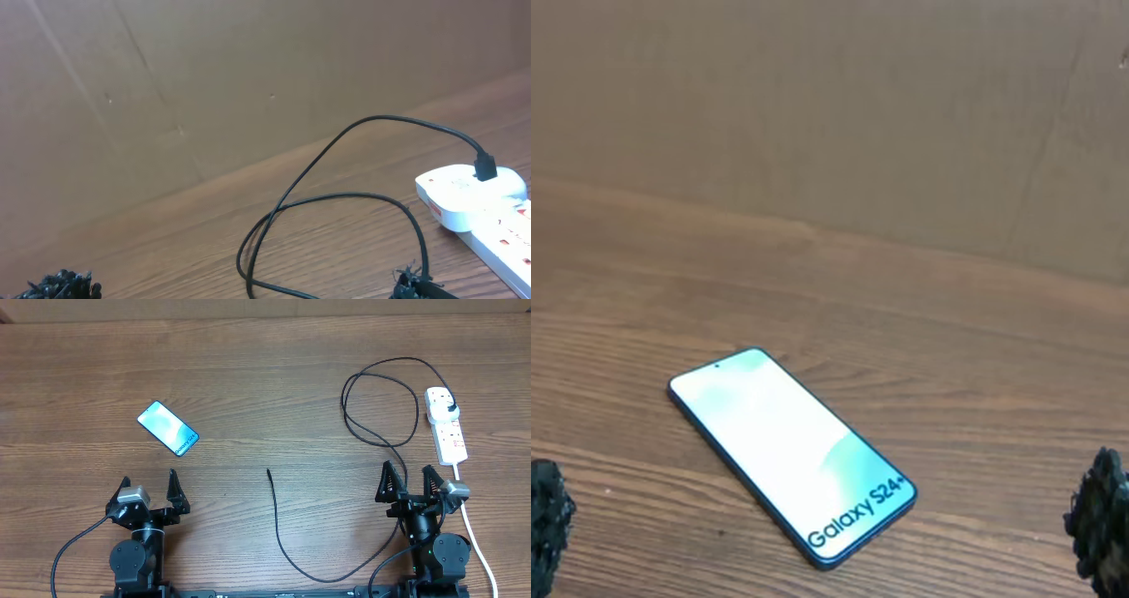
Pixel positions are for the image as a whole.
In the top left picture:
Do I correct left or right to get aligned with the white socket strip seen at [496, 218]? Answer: Relative to the gripper, the white socket strip seen at [496, 218] is on the right.
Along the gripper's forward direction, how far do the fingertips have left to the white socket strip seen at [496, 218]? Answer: The white socket strip seen at [496, 218] lies ahead of the gripper tips, along the gripper axis, by 15.7 cm.
